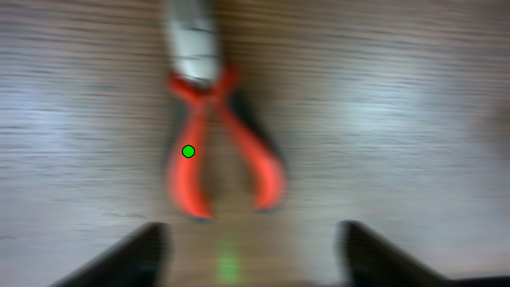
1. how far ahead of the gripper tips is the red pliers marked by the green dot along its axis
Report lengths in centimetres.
1.6 centimetres
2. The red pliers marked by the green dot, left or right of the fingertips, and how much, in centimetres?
left 2.5 centimetres
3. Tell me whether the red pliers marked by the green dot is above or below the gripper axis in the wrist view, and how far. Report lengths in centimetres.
up 2.6 centimetres
